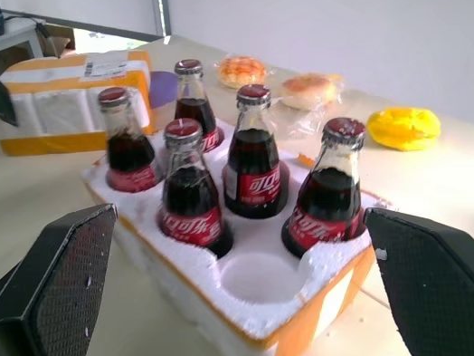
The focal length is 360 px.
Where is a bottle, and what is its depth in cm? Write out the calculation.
Pixel: (327, 210)
Opposite edges: (317, 241), (364, 126)
Span in the image = √((364 − 317)² + (241 − 126)²) = 124 px
True span ≈ 9.0 cm
Distance from the camera = focal length × true span ÷ span in the image = 360 × 9.0 ÷ 124 = 26.1 cm
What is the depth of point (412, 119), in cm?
50.5
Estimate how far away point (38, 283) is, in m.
0.061
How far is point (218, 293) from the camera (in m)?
0.239
